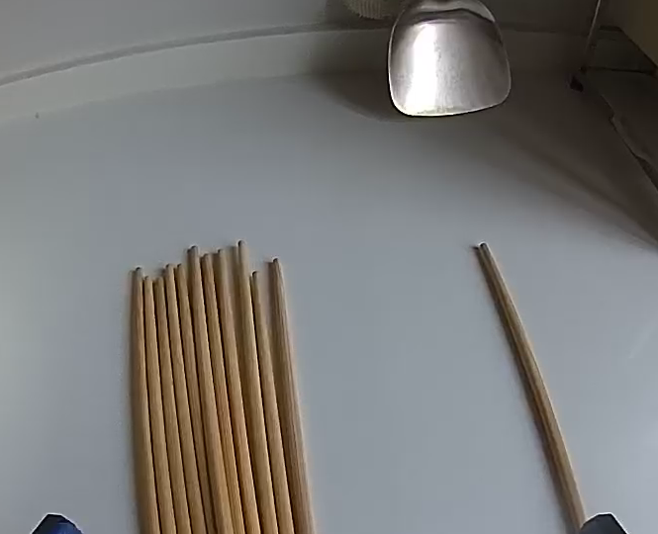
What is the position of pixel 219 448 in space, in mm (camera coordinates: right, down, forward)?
(-53, 85, 277)

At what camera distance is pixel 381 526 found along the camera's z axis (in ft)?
0.84

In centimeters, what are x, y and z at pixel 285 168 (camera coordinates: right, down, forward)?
(-3.0, -6.8, 41.6)

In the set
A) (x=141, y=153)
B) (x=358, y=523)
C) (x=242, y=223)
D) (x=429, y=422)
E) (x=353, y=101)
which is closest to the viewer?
(x=358, y=523)

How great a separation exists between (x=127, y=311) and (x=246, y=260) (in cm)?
7.6

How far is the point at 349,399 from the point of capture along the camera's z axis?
0.30 m

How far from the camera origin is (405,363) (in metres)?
0.32

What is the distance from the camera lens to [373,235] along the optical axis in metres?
0.38

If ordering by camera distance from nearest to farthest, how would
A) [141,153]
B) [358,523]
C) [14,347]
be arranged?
[358,523], [14,347], [141,153]

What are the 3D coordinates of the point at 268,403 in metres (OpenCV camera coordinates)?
(-0.030, 0.068, 0.295)

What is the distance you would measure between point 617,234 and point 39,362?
374mm

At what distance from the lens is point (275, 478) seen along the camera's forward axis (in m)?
0.27

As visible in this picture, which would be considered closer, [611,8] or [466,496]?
[466,496]

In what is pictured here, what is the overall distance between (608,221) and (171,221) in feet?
0.96

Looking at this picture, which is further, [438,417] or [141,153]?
[141,153]

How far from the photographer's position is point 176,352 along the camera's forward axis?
0.32 metres

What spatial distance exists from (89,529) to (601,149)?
437mm

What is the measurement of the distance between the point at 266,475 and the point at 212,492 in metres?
0.03

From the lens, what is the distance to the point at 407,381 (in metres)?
0.31

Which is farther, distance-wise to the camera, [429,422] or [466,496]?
[429,422]

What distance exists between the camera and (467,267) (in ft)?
1.18

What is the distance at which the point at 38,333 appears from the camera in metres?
0.33

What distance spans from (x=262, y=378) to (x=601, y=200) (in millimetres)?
269
